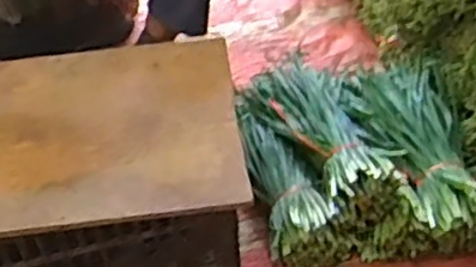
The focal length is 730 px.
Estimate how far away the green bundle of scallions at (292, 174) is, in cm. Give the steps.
Opposite edges: (237, 100), (326, 224)
Actual span ≈ 27.0 cm
Span in pixels = √((326 − 237)² + (224 − 100)²) = 153 px
Distance = focal length × actual span / span in pixels = 730 × 27.0 / 153 = 128.8 cm
